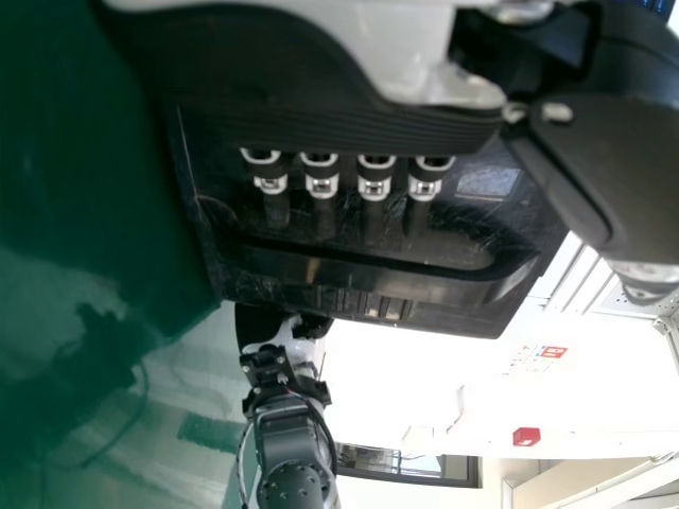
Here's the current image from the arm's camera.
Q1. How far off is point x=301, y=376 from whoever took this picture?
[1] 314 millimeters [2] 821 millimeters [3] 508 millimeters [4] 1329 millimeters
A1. 1

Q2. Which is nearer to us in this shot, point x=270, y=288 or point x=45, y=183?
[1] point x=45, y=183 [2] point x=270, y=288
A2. 1

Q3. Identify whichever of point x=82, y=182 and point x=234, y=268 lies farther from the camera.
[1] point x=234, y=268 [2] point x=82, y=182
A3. 1

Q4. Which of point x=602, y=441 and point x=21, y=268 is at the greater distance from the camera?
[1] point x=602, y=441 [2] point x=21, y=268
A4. 1

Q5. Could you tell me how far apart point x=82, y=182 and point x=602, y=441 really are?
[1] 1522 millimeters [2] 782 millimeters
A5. 1

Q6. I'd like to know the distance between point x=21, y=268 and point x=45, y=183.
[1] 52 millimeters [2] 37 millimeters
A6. 2

